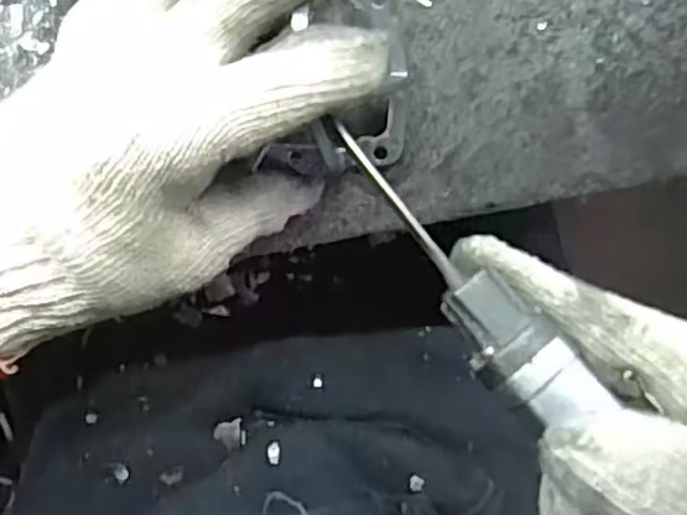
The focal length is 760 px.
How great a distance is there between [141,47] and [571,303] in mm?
166

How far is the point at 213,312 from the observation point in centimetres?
45.6

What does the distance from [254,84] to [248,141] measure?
0.02 m

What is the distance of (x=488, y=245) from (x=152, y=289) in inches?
4.66

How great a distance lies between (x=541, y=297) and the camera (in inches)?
9.87

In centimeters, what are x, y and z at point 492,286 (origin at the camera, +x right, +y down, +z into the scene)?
(4.7, 0.8, 24.8)

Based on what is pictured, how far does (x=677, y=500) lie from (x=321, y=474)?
0.19 meters

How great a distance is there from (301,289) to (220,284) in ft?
0.16

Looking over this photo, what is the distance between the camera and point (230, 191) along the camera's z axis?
0.919ft

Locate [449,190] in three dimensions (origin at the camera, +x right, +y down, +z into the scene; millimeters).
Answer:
(44, -29, 316)

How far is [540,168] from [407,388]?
0.16 m

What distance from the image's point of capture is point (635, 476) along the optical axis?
8.39 inches

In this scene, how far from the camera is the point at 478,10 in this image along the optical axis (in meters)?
0.31

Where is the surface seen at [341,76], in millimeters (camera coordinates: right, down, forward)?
(-1, -61, 246)

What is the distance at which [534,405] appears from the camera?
23.7 centimetres

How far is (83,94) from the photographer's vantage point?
25.6cm

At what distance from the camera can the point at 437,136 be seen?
1.026 ft

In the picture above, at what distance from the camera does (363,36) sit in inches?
9.94
